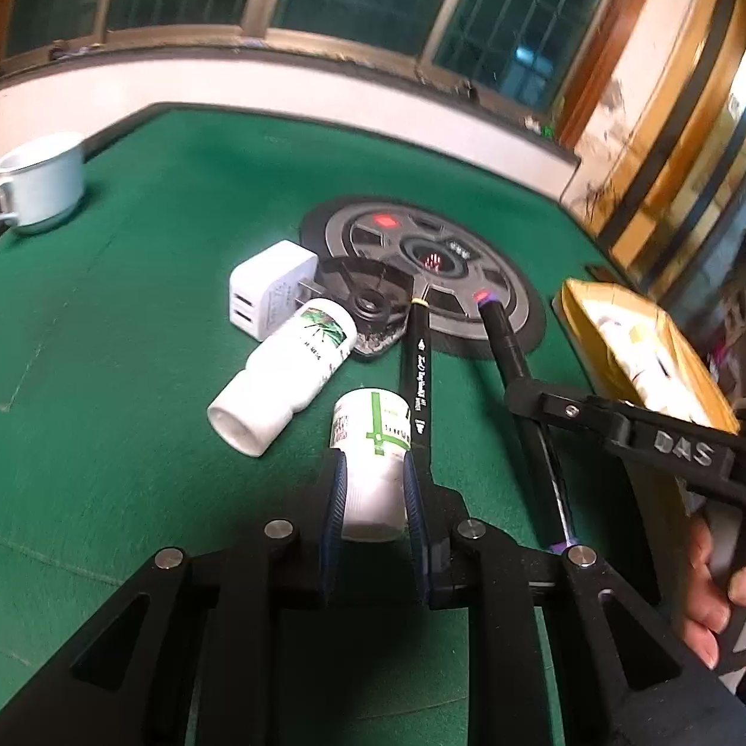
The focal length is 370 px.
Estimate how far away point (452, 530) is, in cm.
7.8
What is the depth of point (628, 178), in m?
1.194
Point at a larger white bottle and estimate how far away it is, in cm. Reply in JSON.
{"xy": [282, 384], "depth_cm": 14.2}
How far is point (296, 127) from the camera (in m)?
0.481
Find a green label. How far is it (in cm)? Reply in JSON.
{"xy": [378, 441], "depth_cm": 13.2}
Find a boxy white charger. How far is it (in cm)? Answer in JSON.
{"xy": [270, 286], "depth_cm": 16.6}
